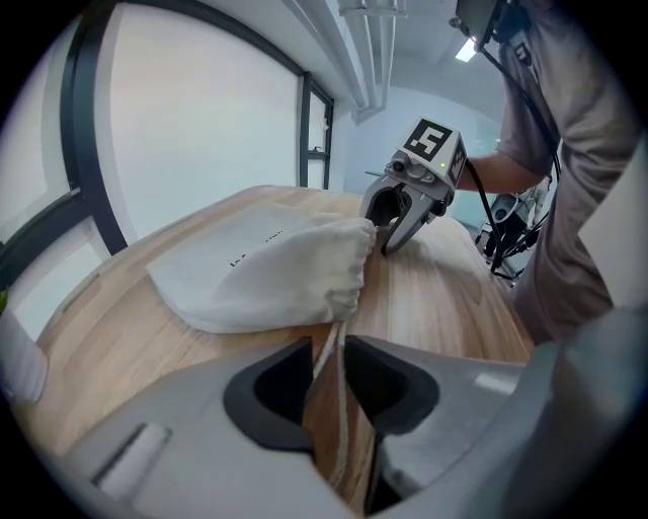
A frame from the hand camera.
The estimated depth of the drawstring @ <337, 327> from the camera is 0.13 m.
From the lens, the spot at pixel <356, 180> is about 2.36 m away.
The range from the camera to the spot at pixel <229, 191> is 0.81 m.
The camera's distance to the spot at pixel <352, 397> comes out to 0.08 m.
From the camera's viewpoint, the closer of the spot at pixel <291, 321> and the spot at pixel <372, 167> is the spot at pixel <291, 321>.
